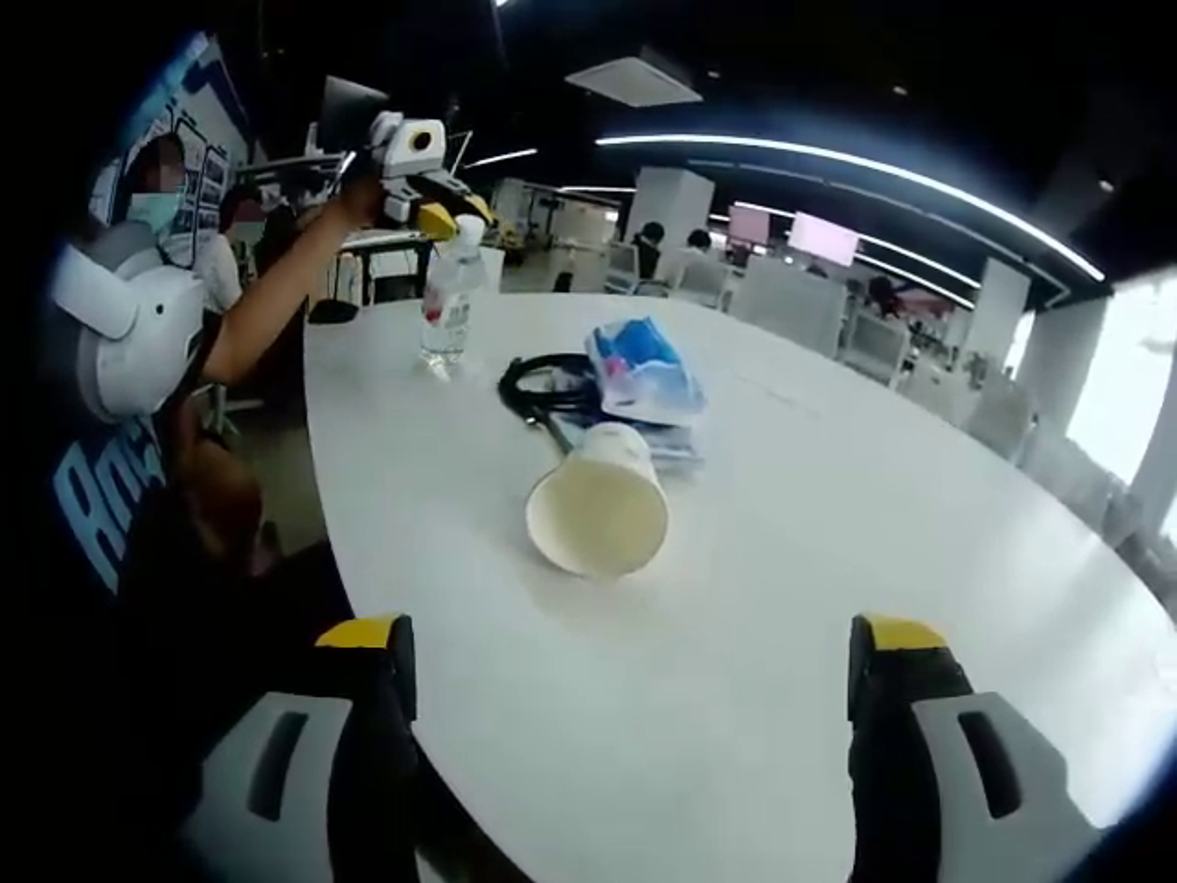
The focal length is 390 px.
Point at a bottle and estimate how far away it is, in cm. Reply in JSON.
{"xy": [455, 275], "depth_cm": 33.8}
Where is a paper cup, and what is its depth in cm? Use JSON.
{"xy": [598, 514], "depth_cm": 19.6}
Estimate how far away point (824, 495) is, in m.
0.344
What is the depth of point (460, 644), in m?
0.161
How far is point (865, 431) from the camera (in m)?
0.541
